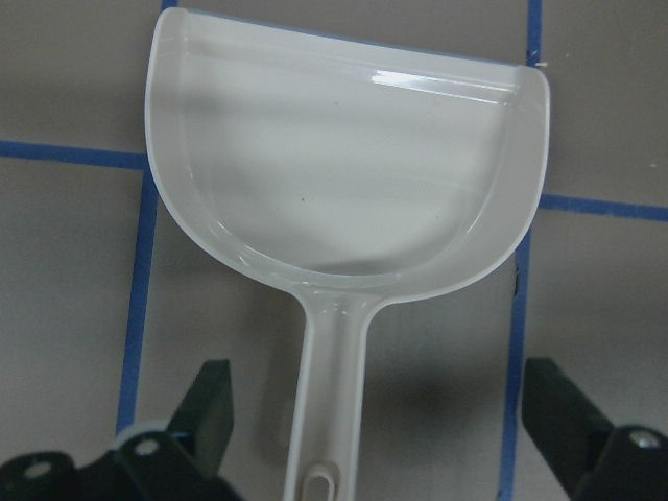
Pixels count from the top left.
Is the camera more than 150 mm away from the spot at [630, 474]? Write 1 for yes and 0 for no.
0
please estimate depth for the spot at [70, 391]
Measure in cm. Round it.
28 cm
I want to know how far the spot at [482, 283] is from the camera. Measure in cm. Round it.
32 cm
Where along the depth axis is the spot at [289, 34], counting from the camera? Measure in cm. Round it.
31 cm
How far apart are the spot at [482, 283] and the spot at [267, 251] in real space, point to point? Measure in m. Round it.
0.14 m
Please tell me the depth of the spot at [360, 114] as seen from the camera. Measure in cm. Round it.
31 cm
